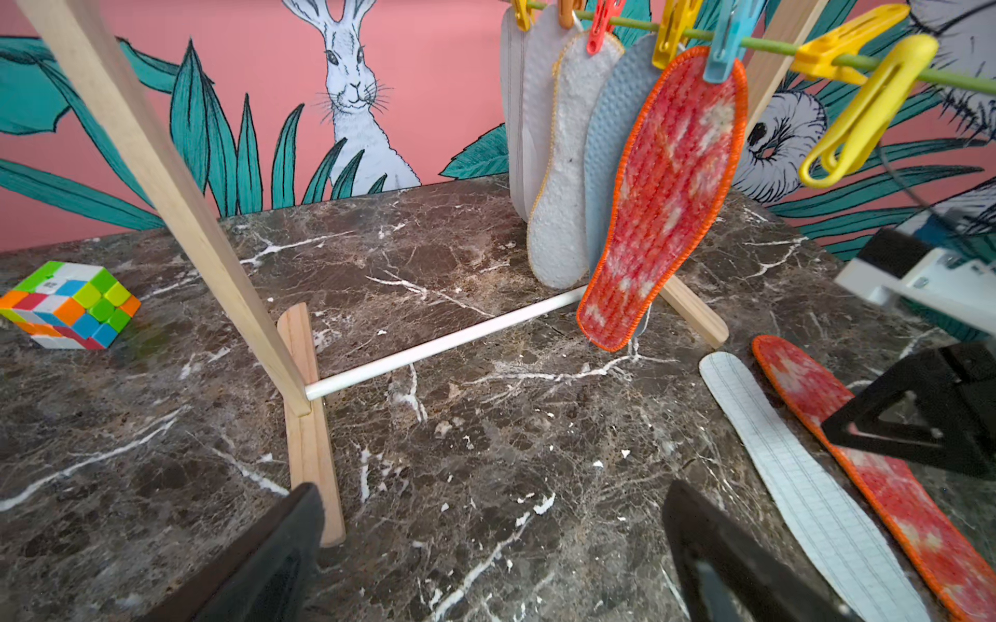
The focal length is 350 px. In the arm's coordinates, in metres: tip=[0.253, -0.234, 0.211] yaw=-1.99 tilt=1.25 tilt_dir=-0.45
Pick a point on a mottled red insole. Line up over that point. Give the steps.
Mottled red insole: pixel (686, 139)
Spot straight below the gripper: (463, 599)
Error right in the image: about 0.125 m
Error up in the image: about 0.196 m
Image right, in the arm's axes = (cos(yaw), sin(yaw)) = (cos(-1.99), sin(-1.99)) = (-0.407, -0.913)
Image up, in the arm's axes = (-sin(yaw), cos(yaw)) = (0.913, -0.407)
Move = error right * image right + error up * image up = 0.125 * (-0.407, -0.913) + 0.196 * (0.913, -0.407) = (0.128, -0.194) m
Target = tip + move = (0.253, -0.234) + (0.128, -0.194) = (0.381, -0.428) m
Length of the move = sqrt(0.128^2 + (-0.194)^2) = 0.232 m
Lined up before the move (within 0.02 m)? 0.232 >= 0.02, so no
